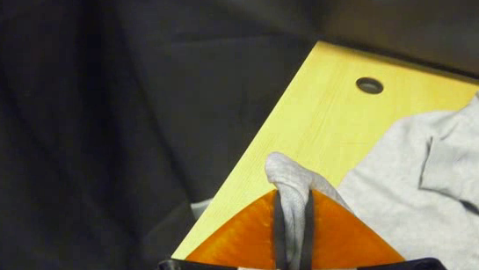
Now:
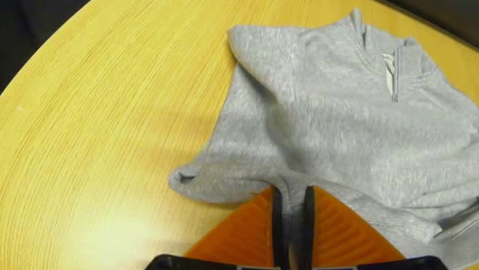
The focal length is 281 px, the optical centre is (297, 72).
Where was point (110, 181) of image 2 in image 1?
hidden
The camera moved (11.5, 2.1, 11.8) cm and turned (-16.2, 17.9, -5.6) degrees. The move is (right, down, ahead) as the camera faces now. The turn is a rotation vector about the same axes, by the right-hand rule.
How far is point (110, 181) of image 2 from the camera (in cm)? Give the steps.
Same point in image 1: hidden, so can't triangulate
Depth by eye ≈ 18.1 cm
